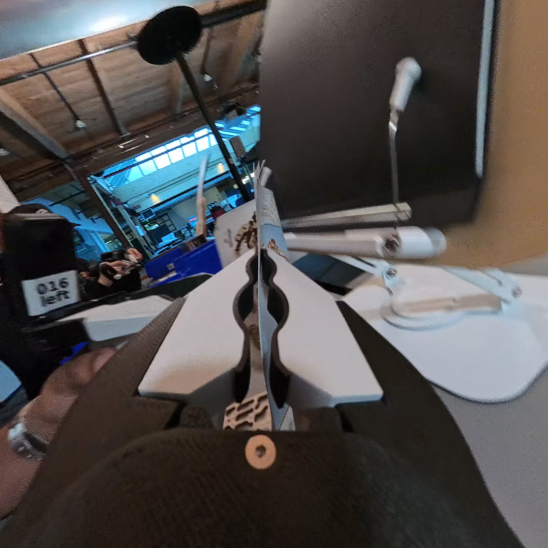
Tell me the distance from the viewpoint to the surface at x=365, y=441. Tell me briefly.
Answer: Maybe 53mm.
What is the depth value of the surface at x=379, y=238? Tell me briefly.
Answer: 159mm or so.
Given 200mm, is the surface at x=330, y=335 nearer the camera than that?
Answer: yes
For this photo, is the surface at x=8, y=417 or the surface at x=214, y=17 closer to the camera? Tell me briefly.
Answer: The nearer one is the surface at x=8, y=417.
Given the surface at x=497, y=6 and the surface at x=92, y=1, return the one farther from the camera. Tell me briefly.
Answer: The surface at x=92, y=1, I'd say.
